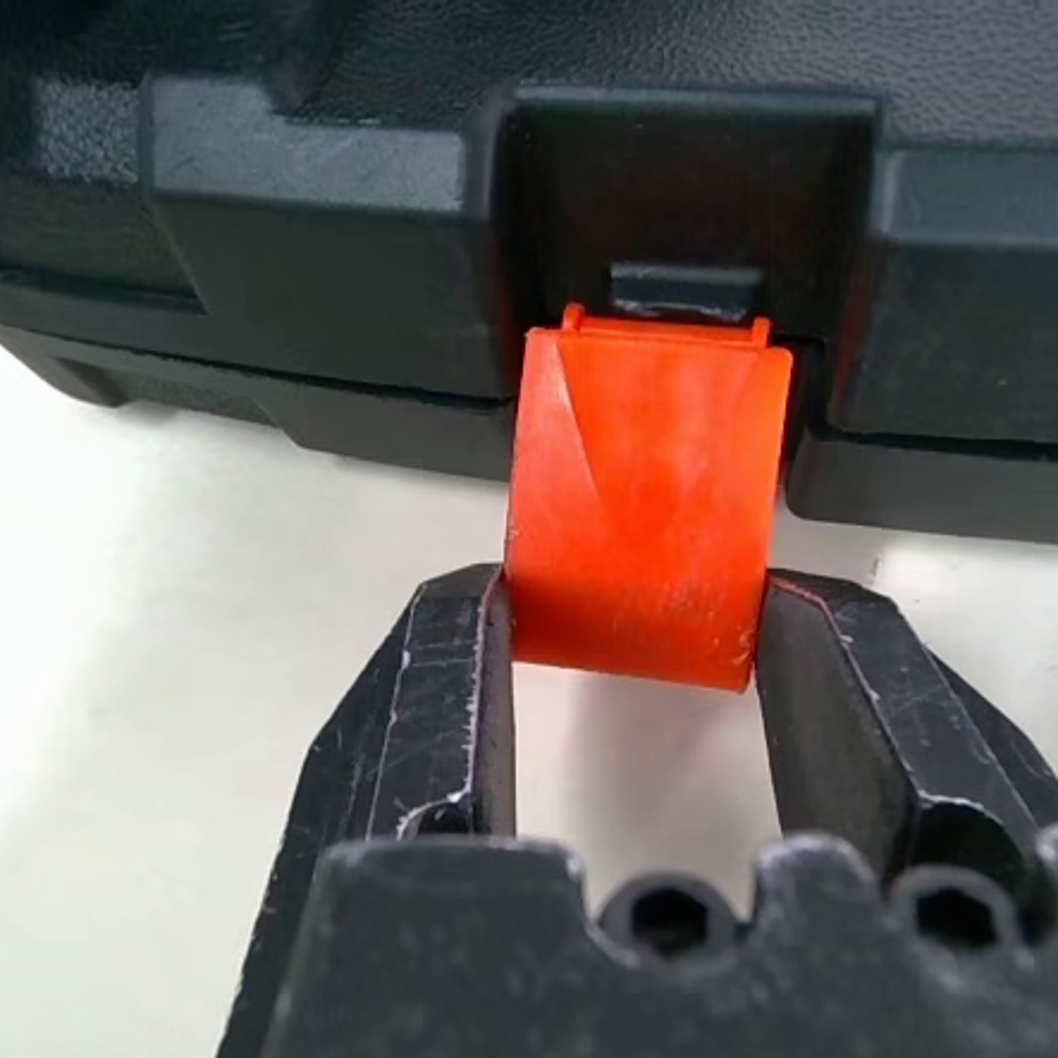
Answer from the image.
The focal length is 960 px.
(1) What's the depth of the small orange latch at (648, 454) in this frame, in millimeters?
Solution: 96 millimeters
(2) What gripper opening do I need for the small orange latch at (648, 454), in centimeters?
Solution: 2.6 centimeters
